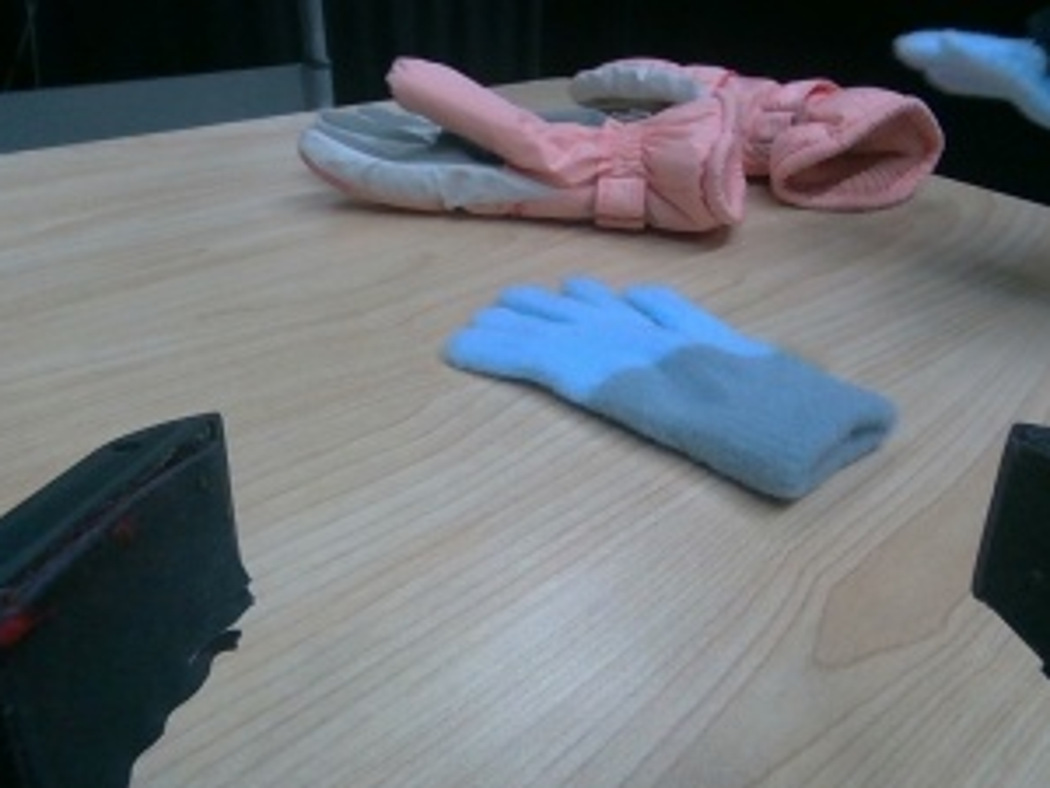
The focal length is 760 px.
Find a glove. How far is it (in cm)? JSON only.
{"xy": [631, 355], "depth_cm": 23.7}
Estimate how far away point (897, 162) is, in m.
0.405
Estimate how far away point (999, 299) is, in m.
0.314
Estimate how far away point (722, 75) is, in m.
0.434
